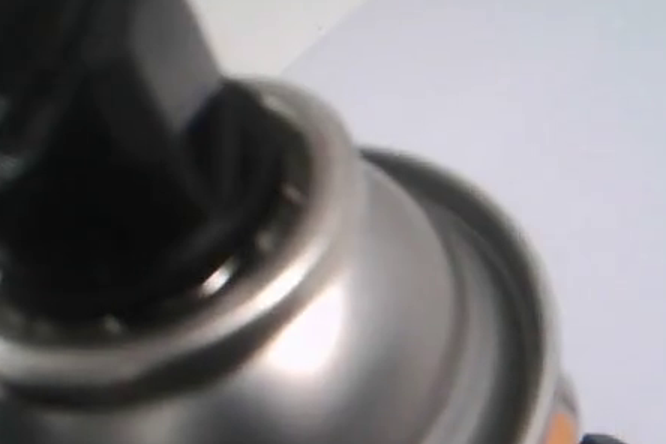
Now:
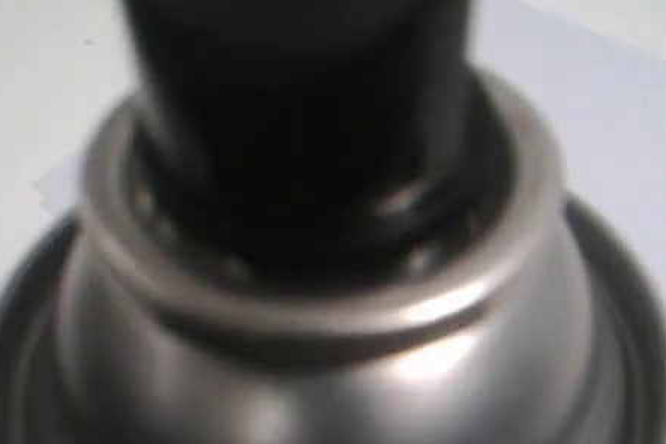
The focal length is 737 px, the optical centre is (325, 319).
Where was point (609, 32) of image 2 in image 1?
out of view
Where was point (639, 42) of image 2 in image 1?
out of view
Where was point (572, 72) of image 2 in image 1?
[641, 22]
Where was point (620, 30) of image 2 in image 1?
out of view
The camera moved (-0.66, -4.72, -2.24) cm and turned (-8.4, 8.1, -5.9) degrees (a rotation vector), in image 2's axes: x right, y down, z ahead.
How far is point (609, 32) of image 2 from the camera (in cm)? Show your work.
Same point in image 1: out of view, so can't triangulate
Depth ~ 33.8 cm
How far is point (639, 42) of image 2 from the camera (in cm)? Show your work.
Same point in image 1: out of view, so can't triangulate
Depth ~ 33.3 cm
